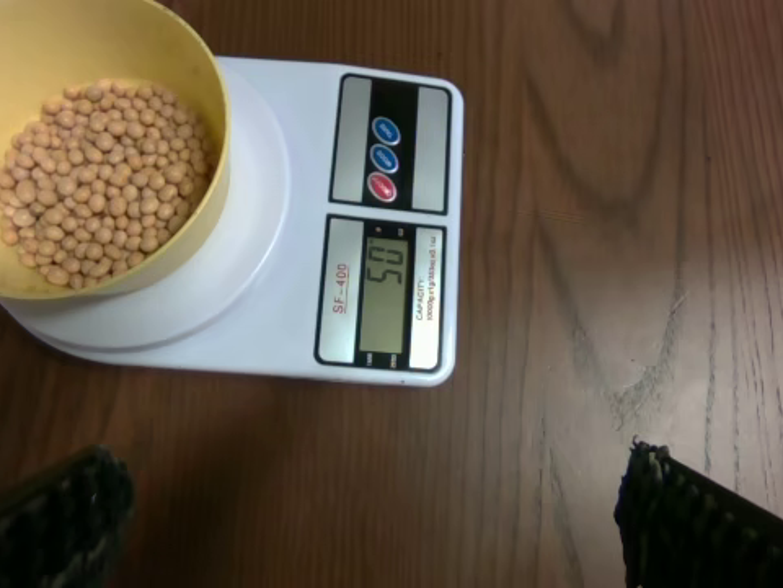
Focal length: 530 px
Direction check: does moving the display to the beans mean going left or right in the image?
Left
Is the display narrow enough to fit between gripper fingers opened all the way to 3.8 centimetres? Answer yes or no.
Yes
